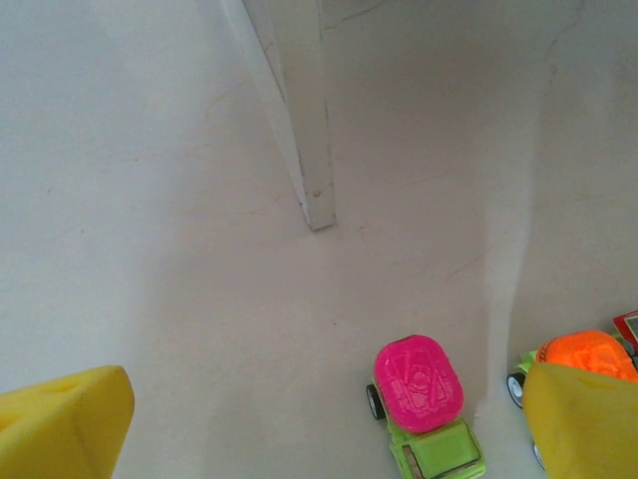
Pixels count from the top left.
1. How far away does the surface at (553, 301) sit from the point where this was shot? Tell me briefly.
Estimated at 166 mm.
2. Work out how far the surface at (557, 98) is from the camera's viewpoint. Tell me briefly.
Close to 207 mm.
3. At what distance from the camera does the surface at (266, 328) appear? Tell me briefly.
Estimated at 167 mm.
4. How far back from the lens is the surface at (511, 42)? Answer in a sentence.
The camera is 223 mm from the surface at (511, 42).
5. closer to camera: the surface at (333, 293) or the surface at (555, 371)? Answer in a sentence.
Pretty sure it's the surface at (555, 371).
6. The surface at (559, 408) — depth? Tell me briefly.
About 80 mm.
